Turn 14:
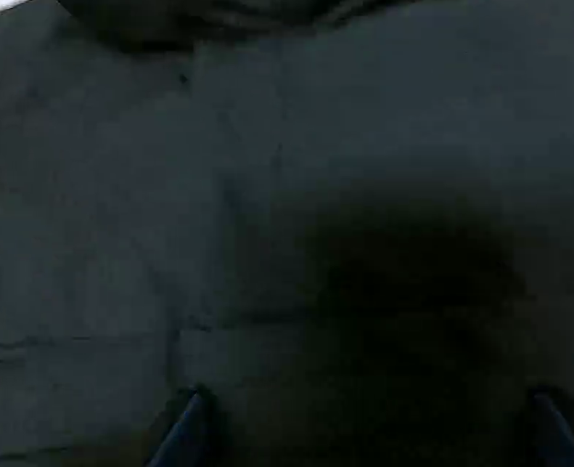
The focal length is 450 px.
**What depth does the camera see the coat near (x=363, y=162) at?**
0.139 metres.

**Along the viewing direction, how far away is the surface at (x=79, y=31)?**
0.237 metres.

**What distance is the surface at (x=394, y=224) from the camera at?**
0.125 metres.

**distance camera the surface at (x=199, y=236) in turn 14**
0.152 metres.

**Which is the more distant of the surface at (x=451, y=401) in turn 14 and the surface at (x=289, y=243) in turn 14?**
The surface at (x=289, y=243) in turn 14.

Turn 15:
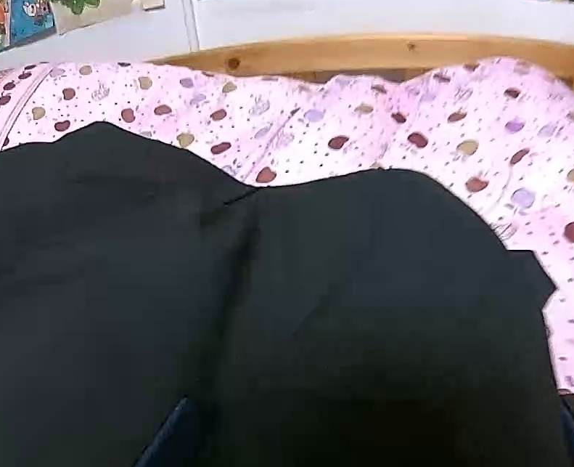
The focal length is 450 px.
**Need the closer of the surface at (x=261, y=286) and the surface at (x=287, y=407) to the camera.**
The surface at (x=287, y=407).

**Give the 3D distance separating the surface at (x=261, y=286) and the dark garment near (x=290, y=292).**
0.011 metres.

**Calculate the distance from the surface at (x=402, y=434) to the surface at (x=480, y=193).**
0.244 metres.

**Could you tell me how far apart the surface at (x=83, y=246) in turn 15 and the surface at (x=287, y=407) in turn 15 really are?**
0.105 metres.

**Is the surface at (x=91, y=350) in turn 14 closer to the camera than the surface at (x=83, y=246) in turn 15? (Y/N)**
Y.

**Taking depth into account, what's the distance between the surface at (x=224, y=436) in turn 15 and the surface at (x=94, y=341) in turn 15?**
0.054 metres.

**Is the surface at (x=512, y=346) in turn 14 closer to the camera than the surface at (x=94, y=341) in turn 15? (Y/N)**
Y.

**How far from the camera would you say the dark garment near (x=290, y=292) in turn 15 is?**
0.147 metres.

